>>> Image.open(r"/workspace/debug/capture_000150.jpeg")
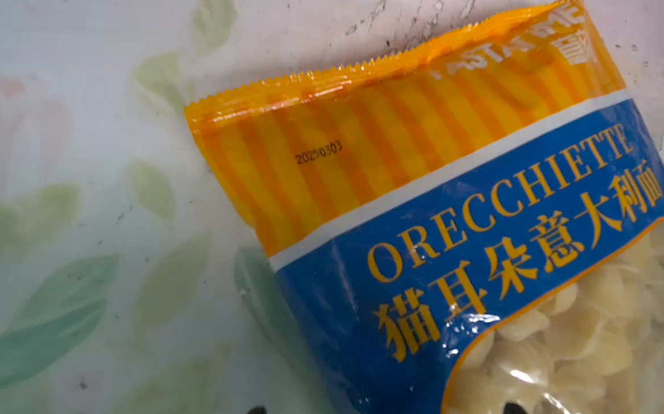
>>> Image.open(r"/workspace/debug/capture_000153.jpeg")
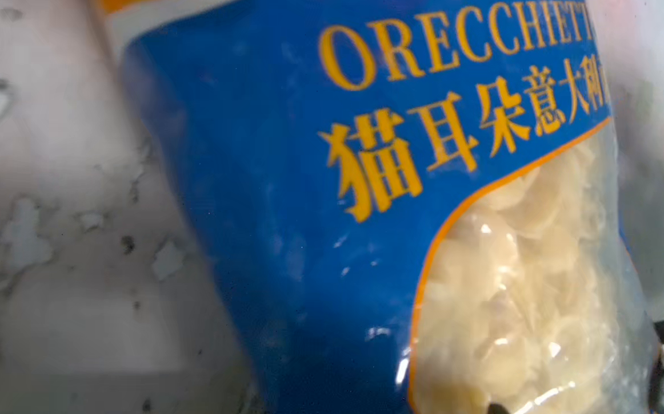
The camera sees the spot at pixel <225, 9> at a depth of 72 mm.
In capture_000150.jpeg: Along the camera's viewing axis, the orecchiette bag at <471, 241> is 118 mm out.
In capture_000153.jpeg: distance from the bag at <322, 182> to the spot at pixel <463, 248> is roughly 41 mm
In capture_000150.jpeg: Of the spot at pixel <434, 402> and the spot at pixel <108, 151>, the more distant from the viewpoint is the spot at pixel <108, 151>.
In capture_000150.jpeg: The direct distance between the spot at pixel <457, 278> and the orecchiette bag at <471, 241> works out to 12 mm.
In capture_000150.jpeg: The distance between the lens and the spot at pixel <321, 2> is 177 mm.
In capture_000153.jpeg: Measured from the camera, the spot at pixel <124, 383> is 88 mm away.
